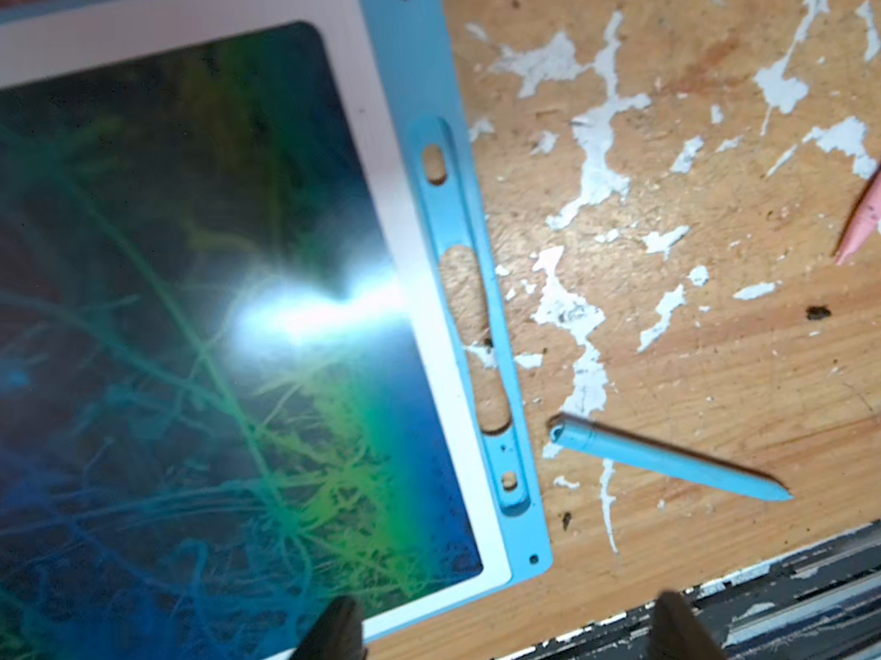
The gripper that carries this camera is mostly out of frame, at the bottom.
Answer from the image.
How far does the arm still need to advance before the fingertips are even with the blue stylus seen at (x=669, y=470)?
The axial distance from the jaws to the blue stylus seen at (x=669, y=470) is 9.1 centimetres.
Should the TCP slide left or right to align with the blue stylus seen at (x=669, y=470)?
Aligning the TCP with the blue stylus seen at (x=669, y=470) requires a shift to the right.
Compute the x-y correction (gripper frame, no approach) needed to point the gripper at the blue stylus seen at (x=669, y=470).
To center the blue stylus seen at (x=669, y=470) on the tool axis, the gripper moves 6.0 centimetres to the right and 5.0 centimetres down.
